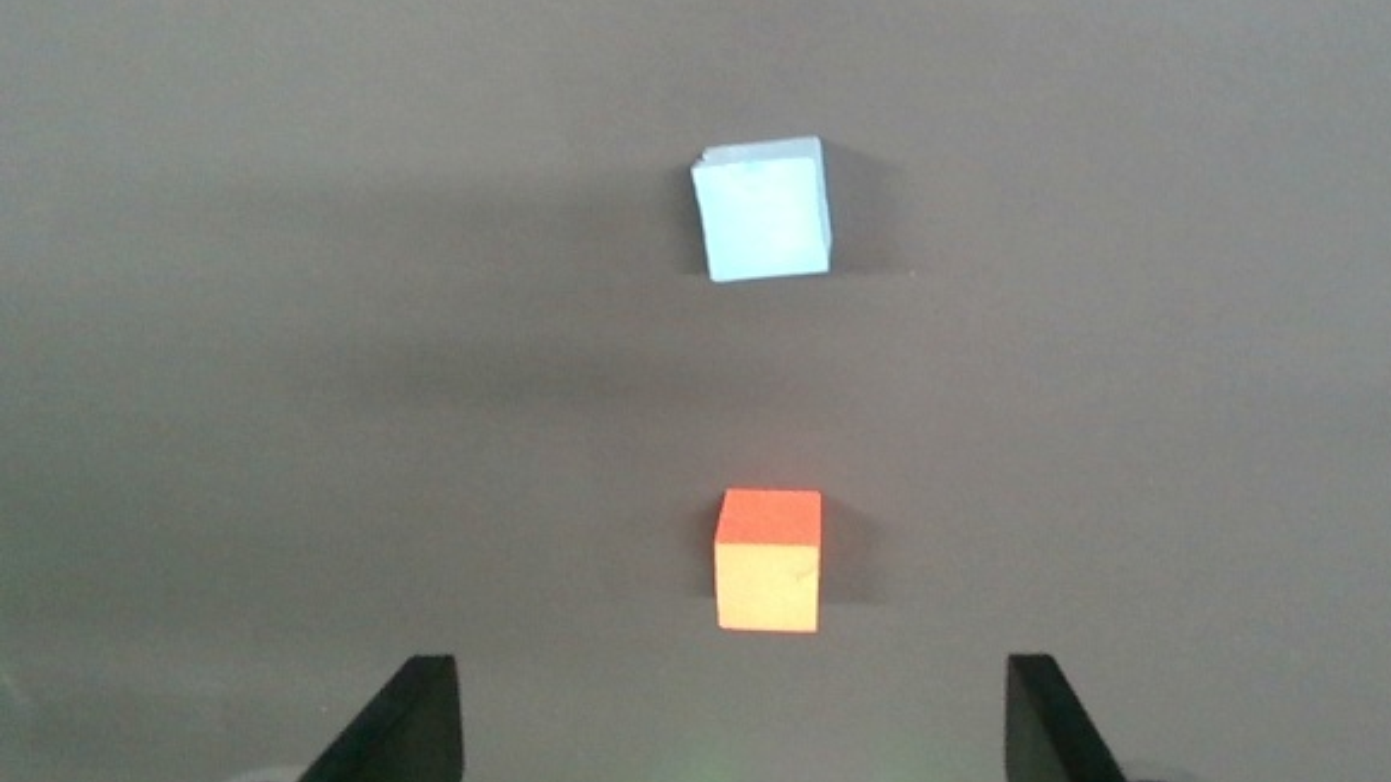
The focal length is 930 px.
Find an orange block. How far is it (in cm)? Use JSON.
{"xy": [773, 525], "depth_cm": 56.9}
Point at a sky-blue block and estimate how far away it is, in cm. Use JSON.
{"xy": [761, 198], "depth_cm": 47.0}
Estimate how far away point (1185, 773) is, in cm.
66.9
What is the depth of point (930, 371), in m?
0.561
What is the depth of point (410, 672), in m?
0.140
